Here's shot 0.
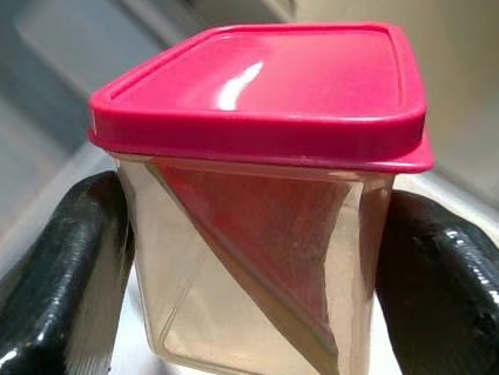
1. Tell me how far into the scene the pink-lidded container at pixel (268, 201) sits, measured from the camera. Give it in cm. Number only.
8.5
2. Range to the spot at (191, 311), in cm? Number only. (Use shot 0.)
11.1
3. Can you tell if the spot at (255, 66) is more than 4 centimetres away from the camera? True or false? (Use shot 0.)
true
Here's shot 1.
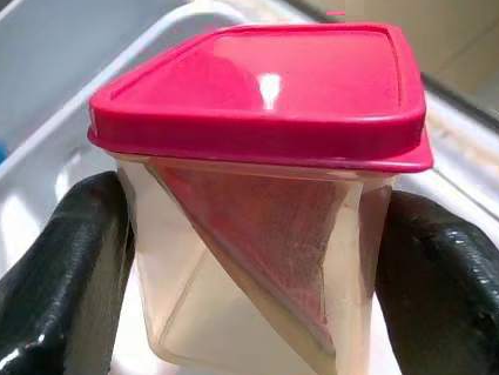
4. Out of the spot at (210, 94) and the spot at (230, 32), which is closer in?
spot at (210, 94)
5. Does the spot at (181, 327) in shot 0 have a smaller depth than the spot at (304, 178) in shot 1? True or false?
false
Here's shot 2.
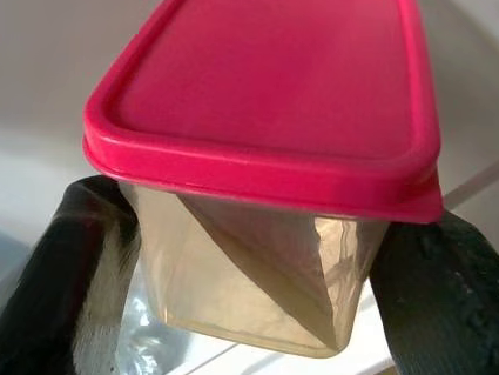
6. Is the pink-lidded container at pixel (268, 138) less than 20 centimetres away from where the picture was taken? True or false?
true
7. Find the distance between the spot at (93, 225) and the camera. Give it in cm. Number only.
7.3
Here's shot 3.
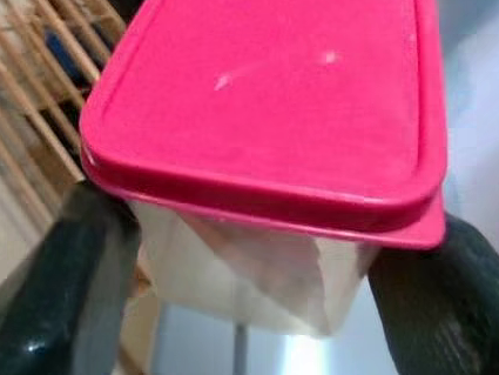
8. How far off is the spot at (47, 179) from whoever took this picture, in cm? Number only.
79.6
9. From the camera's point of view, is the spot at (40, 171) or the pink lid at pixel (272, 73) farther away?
spot at (40, 171)
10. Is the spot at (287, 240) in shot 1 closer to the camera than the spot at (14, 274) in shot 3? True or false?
false
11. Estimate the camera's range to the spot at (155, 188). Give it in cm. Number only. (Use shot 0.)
9.0
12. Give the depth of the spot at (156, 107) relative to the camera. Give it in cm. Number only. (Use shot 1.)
8.0
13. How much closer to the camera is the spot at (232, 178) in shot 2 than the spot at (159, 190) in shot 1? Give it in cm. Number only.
2.1
